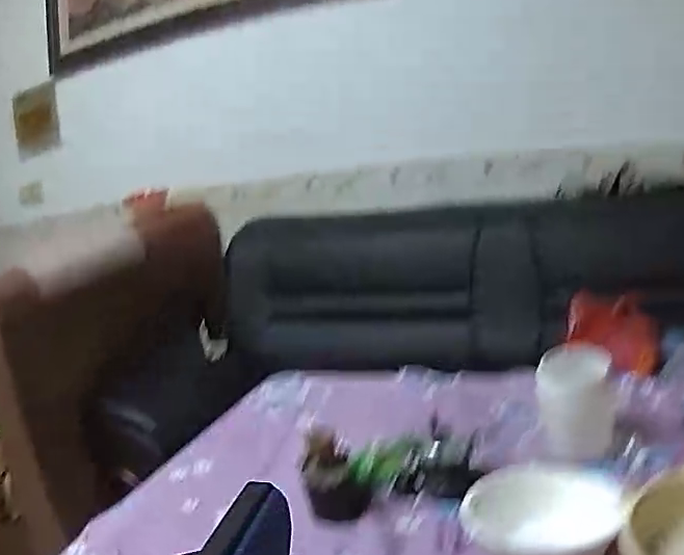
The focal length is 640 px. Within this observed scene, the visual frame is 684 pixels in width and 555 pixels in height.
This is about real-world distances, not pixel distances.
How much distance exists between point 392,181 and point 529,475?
1504 mm

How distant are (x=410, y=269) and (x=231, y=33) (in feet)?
3.452

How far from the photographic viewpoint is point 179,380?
5.739 feet

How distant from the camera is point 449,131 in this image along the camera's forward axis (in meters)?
1.893

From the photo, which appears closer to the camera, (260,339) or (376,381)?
(376,381)

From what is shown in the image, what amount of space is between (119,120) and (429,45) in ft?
4.074

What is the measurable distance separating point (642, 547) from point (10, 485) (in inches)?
66.83

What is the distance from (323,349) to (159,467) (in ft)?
1.855

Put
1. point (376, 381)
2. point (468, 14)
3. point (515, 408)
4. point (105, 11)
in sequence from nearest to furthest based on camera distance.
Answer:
point (515, 408)
point (376, 381)
point (468, 14)
point (105, 11)

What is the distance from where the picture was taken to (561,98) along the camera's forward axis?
5.706ft

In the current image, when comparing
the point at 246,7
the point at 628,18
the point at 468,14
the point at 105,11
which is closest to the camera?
the point at 628,18

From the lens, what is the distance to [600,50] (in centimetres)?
166.0

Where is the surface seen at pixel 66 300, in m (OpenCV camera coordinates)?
(-0.743, 0.050, 1.596)

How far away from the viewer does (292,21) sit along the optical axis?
6.515 ft

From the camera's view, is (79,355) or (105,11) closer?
(79,355)

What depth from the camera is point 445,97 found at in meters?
1.870

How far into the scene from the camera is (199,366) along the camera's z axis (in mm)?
1826

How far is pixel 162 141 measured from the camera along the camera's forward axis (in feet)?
7.522

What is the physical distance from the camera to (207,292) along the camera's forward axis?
2144 mm

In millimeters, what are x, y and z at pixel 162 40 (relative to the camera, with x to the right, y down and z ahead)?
(-690, -857, 2178)

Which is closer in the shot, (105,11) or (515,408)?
(515,408)

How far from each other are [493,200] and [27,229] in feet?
6.843

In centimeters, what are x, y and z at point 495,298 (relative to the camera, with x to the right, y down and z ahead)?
(40.2, 5.6, 164.9)
